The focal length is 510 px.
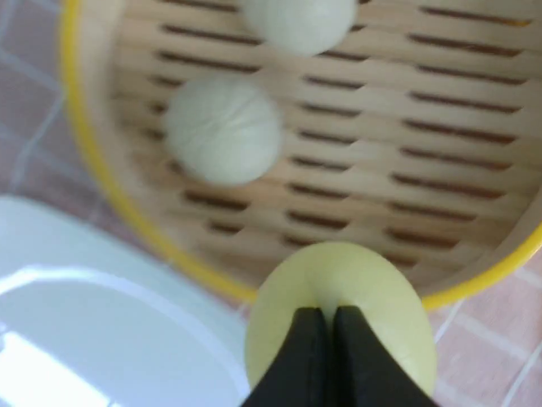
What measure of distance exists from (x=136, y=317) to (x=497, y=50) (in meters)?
0.235

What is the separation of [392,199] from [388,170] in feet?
0.046

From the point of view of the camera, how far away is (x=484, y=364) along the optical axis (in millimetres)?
262

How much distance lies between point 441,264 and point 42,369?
0.773 ft

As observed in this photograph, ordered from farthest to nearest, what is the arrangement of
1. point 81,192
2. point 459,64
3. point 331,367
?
point 81,192, point 459,64, point 331,367

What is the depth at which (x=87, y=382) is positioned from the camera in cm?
30.4

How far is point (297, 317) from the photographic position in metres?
0.105

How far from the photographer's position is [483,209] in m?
0.239

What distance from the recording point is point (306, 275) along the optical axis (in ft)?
0.410

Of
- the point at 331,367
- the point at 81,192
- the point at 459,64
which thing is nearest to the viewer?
the point at 331,367

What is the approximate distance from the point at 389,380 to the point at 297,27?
0.648ft

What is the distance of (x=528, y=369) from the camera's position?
0.849ft

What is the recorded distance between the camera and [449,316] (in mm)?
263

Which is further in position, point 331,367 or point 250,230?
point 250,230

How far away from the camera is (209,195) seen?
0.267 metres

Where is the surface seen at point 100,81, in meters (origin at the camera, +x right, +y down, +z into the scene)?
(-0.087, -0.063, 0.268)

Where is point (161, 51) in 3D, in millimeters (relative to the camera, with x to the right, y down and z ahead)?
(-57, -80, 273)

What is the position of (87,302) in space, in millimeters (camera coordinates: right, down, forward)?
(-105, 57, 300)

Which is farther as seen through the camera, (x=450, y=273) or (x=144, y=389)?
(x=144, y=389)

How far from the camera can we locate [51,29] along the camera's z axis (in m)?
0.293

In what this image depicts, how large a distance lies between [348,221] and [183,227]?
85 millimetres

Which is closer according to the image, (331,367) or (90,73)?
(331,367)

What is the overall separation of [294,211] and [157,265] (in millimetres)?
87
